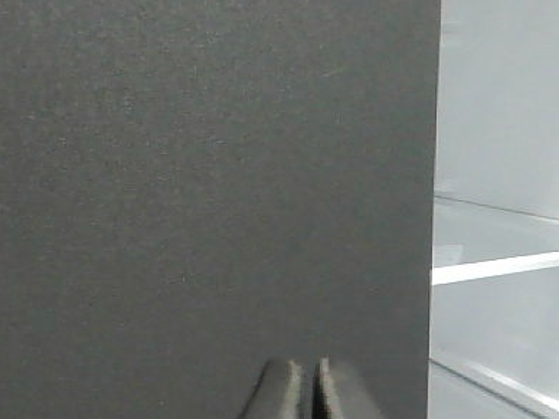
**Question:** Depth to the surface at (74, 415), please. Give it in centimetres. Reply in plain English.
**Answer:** In this image, the depth of the surface at (74, 415) is roughly 31.1 cm.

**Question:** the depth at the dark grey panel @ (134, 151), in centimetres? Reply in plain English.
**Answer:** The range from the camera to the dark grey panel @ (134, 151) is 30.5 cm.

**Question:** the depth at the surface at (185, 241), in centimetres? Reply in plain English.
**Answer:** In this image, the depth of the surface at (185, 241) is roughly 32.2 cm.

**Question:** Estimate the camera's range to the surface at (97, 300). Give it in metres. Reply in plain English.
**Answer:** Seen from the camera, the surface at (97, 300) lies at a depth of 0.307 m.

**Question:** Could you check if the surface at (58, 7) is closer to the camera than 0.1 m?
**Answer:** no

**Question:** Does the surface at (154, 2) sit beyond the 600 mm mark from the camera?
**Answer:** no

